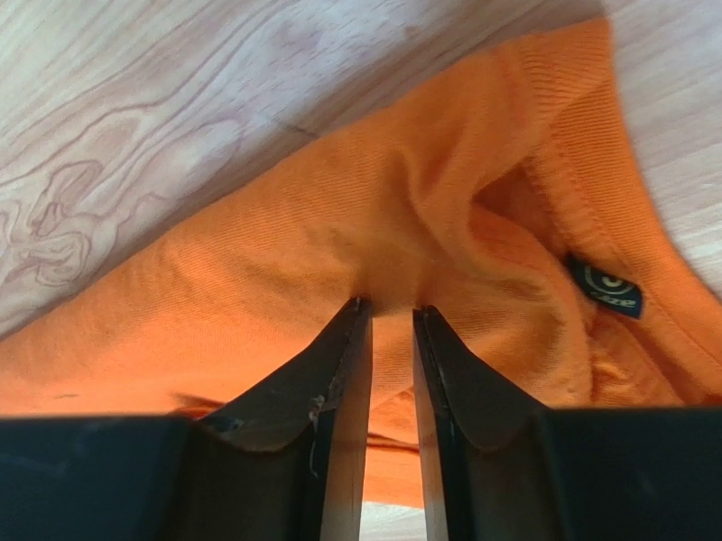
What's the distance to the orange cloth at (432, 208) from the camera position, in centimetres?

12.9 cm

How far laterally do the gripper fingers have to travel to be aligned with the orange cloth, in centimetres?

1.0 cm right

